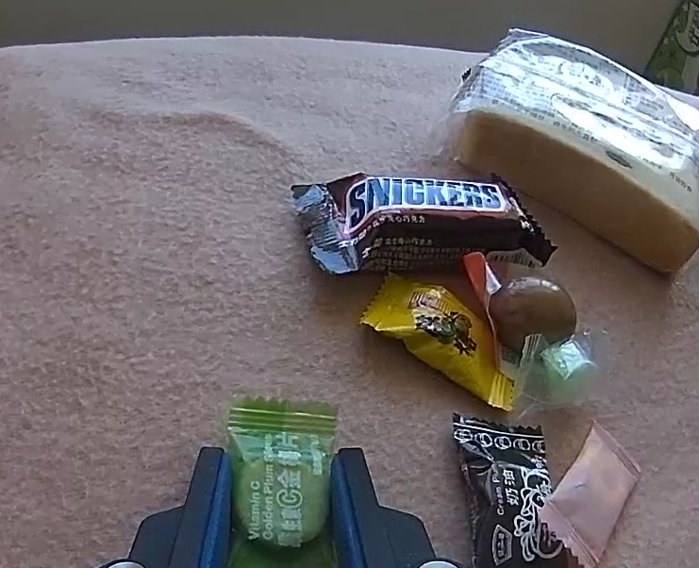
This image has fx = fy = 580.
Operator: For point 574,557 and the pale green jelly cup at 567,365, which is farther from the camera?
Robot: pale green jelly cup at 567,365
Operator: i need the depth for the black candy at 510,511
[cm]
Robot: 12.0
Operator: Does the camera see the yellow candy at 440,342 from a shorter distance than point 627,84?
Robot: yes
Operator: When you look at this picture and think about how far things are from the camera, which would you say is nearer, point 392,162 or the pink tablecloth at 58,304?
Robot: pink tablecloth at 58,304
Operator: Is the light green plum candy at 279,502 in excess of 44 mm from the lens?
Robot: yes
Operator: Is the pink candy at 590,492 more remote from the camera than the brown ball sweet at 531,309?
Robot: no
